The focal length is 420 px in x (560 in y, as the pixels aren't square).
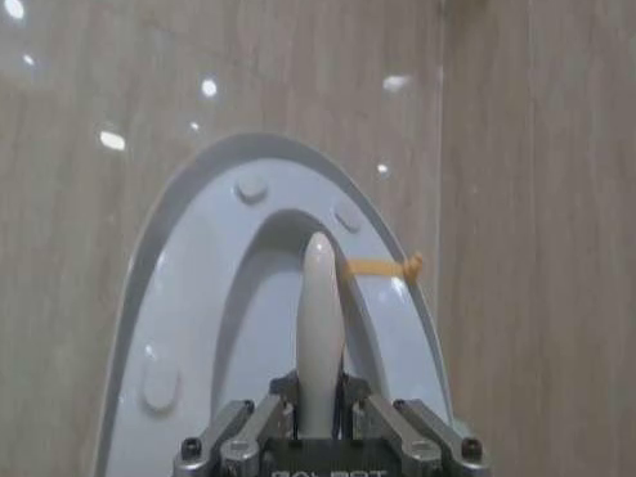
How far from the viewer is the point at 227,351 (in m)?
0.43

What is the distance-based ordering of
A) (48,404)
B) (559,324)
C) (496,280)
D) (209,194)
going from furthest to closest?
(496,280), (559,324), (48,404), (209,194)

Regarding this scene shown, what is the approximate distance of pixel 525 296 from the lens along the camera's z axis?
30.50 inches

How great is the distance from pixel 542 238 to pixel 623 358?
0.21 meters

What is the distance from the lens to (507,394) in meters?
0.77

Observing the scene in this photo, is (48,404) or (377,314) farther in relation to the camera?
(48,404)

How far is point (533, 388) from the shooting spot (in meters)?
0.72

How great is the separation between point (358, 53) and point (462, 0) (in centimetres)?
34.4

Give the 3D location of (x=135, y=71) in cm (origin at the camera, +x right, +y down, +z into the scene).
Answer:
(-34.1, -23.3, 77.3)

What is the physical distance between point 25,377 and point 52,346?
0.154 feet

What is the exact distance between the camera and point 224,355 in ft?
1.41

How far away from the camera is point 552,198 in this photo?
0.76 meters

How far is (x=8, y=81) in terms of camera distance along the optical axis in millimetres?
671

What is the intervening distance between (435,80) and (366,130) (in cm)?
29.0

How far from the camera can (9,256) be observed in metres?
0.62

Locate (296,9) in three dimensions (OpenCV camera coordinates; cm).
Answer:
(-5.2, -39.8, 98.4)

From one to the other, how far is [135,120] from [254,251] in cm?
42.0

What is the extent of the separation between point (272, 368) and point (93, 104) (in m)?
0.52

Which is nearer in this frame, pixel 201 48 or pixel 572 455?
pixel 572 455

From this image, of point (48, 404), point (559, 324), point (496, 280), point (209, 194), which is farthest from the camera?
point (496, 280)

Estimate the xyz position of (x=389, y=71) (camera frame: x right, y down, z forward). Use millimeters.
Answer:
(179, -317, 1078)

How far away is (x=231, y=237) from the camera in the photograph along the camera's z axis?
45.1 centimetres

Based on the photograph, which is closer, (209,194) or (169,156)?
(209,194)
